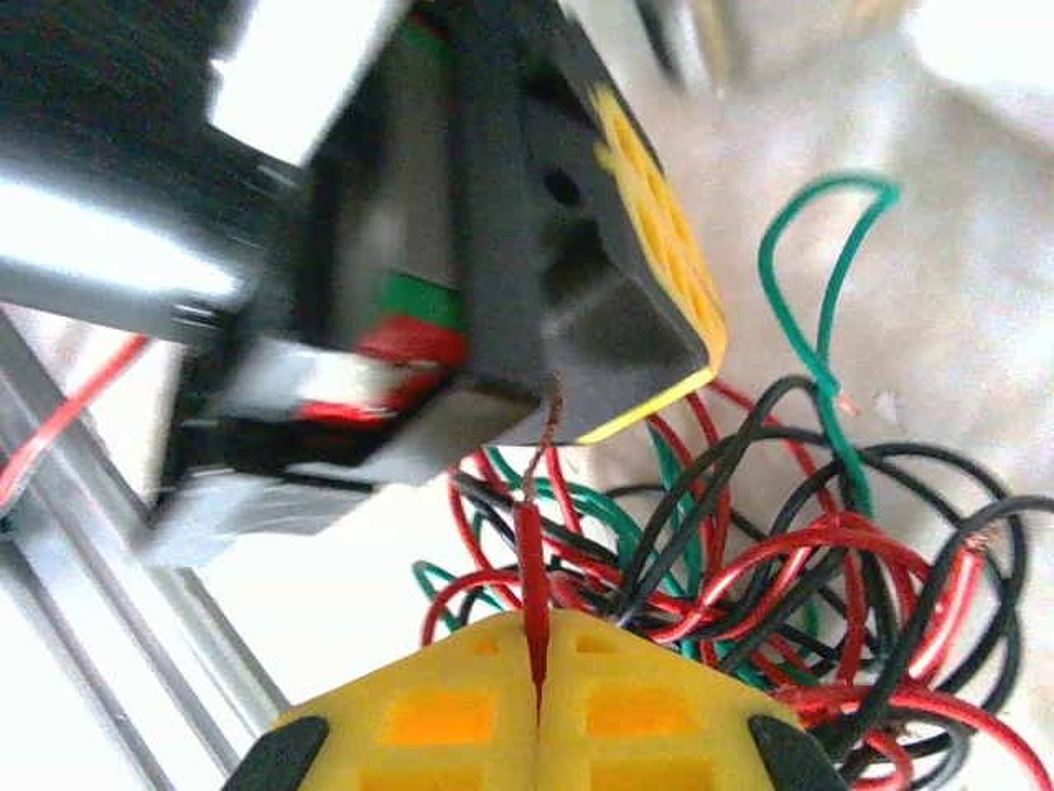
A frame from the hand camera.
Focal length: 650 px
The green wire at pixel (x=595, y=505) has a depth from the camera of 18 cm.
